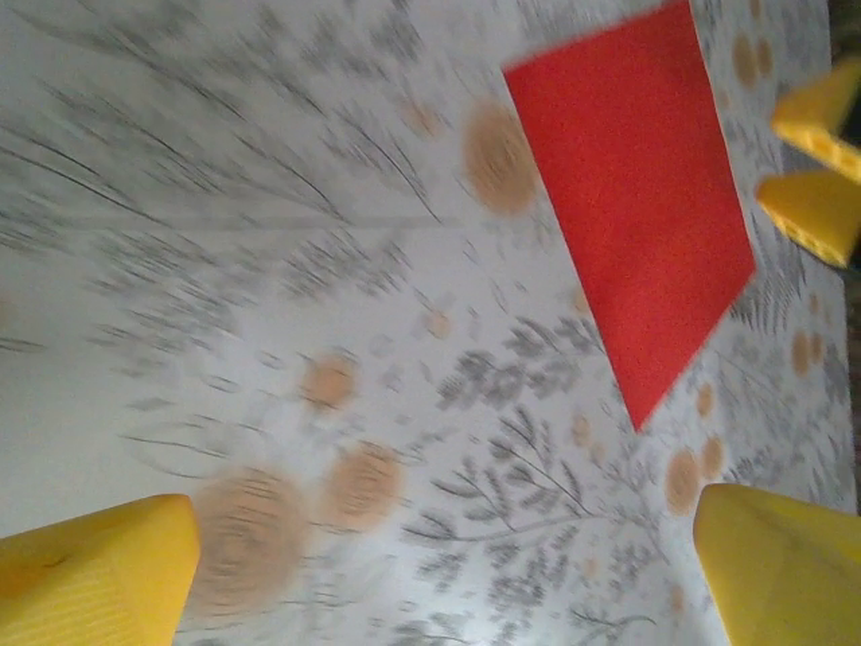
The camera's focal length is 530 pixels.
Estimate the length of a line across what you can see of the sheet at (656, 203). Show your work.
True size ≈ 19.4 cm
Endpoints: (594, 34), (706, 338)
Size in the image = sqrt((706 - 594)^2 + (338 - 34)^2) = 324 px
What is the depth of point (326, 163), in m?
0.17
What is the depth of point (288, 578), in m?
0.16
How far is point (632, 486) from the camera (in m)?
0.28
